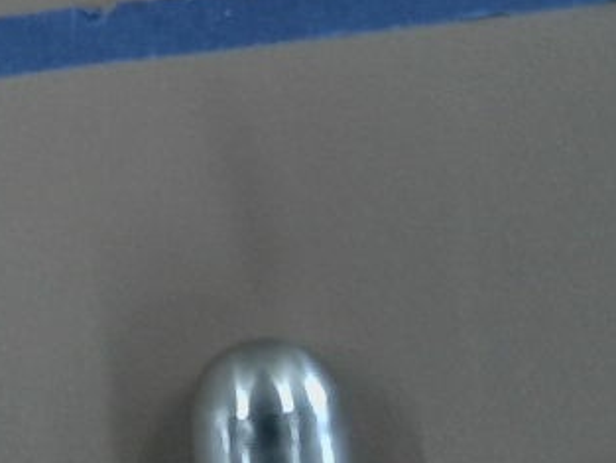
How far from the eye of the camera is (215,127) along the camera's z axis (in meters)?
0.152

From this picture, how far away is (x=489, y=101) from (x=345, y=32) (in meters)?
0.027

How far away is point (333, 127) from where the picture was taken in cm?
15.5

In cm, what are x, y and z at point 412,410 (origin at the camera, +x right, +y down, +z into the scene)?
(1.7, 3.0, 16.1)

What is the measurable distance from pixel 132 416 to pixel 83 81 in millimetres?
57

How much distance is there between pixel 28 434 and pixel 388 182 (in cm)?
7.5

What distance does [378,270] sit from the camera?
0.158 m

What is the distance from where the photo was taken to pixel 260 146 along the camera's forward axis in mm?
154

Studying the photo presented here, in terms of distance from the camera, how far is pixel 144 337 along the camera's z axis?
0.154 m

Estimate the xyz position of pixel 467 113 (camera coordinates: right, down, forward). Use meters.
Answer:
(0.027, -0.020, 0.157)

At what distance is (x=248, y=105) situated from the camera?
6.01 inches

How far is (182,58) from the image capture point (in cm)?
15.0

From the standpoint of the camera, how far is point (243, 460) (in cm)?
14.8

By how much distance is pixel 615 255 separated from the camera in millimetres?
163

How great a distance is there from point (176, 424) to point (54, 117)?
0.056m

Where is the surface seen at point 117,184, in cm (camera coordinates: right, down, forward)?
(-3.2, -0.8, 15.1)

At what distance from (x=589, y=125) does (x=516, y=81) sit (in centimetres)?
1.4

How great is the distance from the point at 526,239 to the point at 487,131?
0.77 inches
